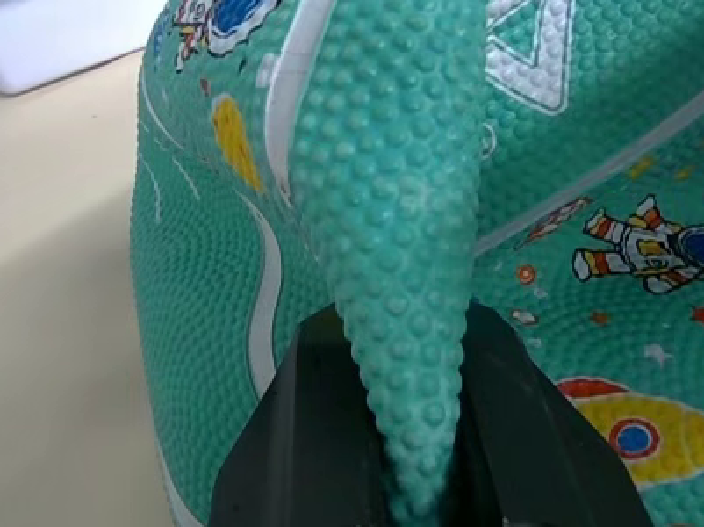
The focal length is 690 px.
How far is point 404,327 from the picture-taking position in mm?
63

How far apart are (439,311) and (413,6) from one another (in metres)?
0.031

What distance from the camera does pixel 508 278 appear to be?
0.428 ft

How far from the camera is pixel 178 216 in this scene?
13.1 cm

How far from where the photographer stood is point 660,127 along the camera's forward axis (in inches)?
5.01

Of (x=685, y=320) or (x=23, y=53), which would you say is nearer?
(x=685, y=320)

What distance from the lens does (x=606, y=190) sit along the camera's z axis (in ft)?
0.425

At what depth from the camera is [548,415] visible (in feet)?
0.210

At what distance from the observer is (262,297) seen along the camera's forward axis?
0.112 meters

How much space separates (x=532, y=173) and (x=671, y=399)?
1.77 inches

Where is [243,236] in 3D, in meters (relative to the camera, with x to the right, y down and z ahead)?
(-0.019, -0.005, 0.118)

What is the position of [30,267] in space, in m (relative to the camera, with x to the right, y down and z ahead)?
(-0.123, 0.002, 0.259)

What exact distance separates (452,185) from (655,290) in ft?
0.246

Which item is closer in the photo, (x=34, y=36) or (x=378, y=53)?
(x=378, y=53)

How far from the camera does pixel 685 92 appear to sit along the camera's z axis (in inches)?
4.95

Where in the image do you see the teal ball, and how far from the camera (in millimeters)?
[604,90], 119 millimeters

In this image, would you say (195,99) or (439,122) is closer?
(439,122)

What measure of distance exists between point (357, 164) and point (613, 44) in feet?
0.234
